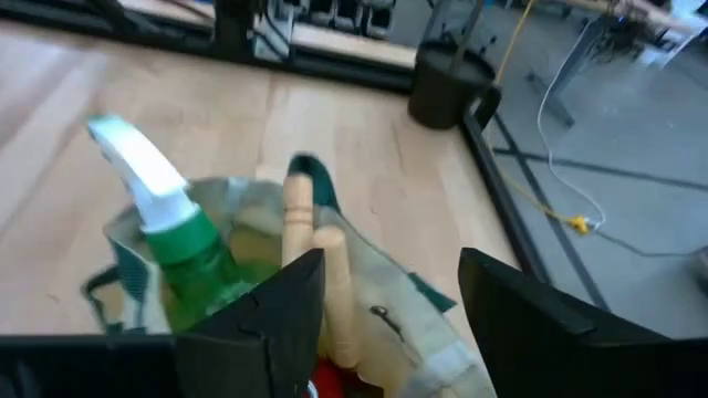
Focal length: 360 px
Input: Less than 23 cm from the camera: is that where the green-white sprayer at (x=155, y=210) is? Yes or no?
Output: Yes.
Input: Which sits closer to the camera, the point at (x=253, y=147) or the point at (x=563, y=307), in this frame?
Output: The point at (x=563, y=307).
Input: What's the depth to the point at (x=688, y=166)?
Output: 268.7 cm.
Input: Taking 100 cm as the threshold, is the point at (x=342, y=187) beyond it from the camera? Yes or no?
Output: No.
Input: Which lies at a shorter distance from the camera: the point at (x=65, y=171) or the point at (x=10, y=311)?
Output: The point at (x=10, y=311).
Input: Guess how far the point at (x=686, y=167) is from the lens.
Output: 266.2 cm.
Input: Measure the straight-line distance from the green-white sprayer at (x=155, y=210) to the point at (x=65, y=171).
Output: 26.1 cm.
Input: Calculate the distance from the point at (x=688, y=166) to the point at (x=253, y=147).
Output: 349.5 cm.
